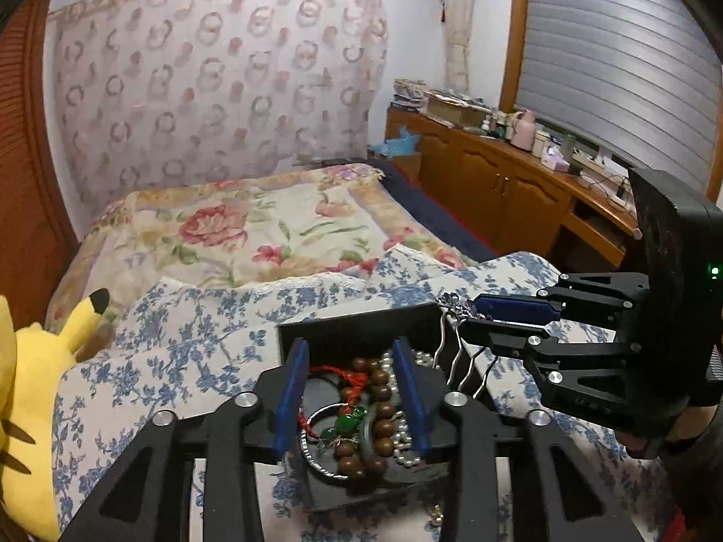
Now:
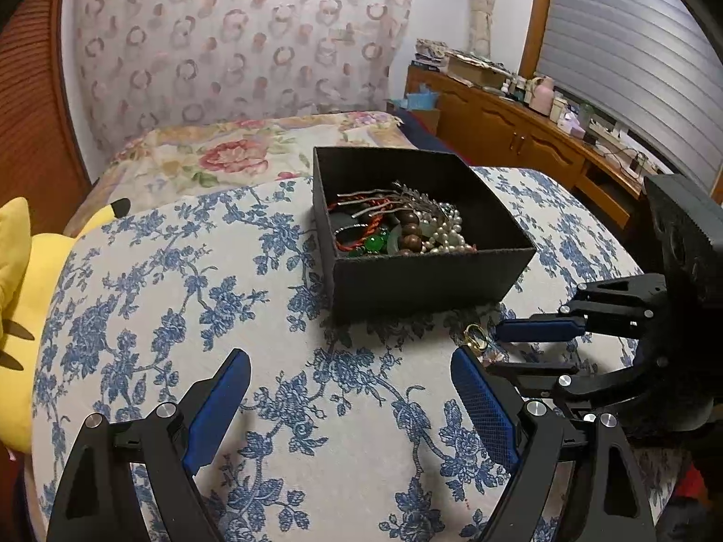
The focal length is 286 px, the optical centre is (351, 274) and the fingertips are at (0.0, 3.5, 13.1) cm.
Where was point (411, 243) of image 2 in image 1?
[383, 431]
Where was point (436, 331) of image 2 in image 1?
[410, 506]
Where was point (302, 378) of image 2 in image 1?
out of view
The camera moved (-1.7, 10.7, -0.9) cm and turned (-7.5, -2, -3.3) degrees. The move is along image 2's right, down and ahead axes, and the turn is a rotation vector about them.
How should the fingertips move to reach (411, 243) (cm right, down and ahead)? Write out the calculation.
Same point in image 1: (383, 431)
Lens distortion: too large to triangulate
Depth by eye ≈ 17.5 cm
Right of the camera = (x − centre x) × depth ÷ focal length = (411 − 351) × 17.5 ÷ 286 = 3.7 cm
Down from the camera = (y − centre y) × depth ÷ focal length = (243 − 274) × 17.5 ÷ 286 = -1.9 cm
From the fingertips = (right, down, depth) − fingertips = (3.7, -1.9, 17.5) − (0.0, 3.5, 13.1) = (3.7, -5.4, 4.4) cm
Between the fingers? no
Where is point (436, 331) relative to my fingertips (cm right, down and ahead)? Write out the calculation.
Same point in image 1: (410, 506)
Lens distortion: too large to triangulate
Depth by eye ≈ 17.5 cm
Right of the camera ≈ 5.4 cm
Down from the camera ≈ 3.6 cm
From the fingertips = (right, down, depth) − fingertips = (5.4, 3.6, 17.5) − (0.0, 3.5, 13.1) = (5.4, 0.1, 4.4) cm
Between the fingers? no
